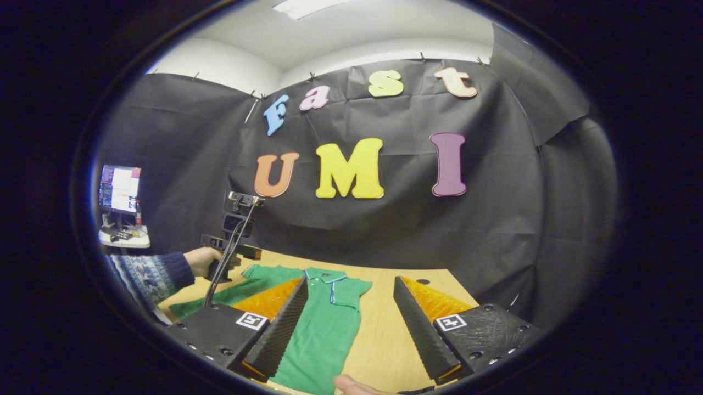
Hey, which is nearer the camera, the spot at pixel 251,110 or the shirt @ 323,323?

shirt @ 323,323

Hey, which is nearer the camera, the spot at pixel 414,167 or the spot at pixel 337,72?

spot at pixel 414,167

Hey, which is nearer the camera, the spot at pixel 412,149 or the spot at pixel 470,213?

spot at pixel 470,213

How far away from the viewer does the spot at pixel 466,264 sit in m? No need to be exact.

0.60

